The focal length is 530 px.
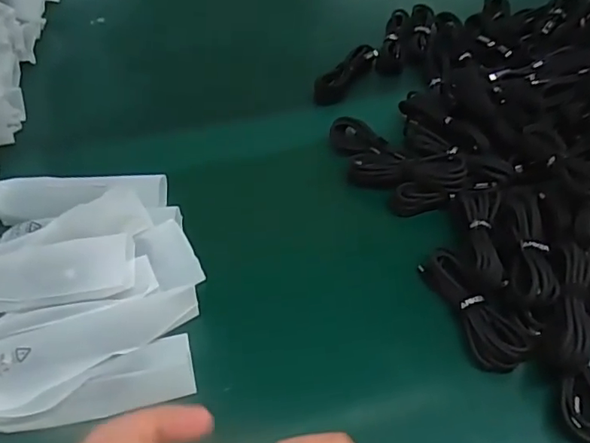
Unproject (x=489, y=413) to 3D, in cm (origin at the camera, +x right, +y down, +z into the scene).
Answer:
(14.3, 14.1, 39.0)

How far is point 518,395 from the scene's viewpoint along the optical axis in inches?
15.81

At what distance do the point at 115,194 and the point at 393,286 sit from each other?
0.250 metres

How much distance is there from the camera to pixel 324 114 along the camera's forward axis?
618 millimetres

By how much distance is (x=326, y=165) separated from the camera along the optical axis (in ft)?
1.837

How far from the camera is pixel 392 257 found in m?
0.472

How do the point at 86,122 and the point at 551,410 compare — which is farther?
the point at 86,122

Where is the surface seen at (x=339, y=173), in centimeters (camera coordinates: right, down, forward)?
(4.5, -4.9, 54.5)

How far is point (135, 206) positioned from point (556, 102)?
43.8 cm

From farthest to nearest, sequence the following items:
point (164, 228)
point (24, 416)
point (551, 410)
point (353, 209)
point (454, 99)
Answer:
point (454, 99), point (353, 209), point (164, 228), point (551, 410), point (24, 416)

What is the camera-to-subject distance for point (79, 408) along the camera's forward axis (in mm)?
368

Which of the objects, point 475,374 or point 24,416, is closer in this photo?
point 24,416

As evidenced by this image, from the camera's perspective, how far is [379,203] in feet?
1.674

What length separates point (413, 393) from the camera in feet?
1.338

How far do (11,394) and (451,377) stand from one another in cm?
31.6

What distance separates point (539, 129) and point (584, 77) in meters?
0.086

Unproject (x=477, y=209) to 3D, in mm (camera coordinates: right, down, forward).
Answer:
(162, -10, 469)

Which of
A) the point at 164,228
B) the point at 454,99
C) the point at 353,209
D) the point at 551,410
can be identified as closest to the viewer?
the point at 551,410

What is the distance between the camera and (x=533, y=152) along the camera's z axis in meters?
0.516

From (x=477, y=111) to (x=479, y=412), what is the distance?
12.43 inches

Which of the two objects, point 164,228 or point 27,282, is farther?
point 164,228

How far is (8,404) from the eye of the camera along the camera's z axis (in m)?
0.356

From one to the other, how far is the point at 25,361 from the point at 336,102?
42.6 centimetres
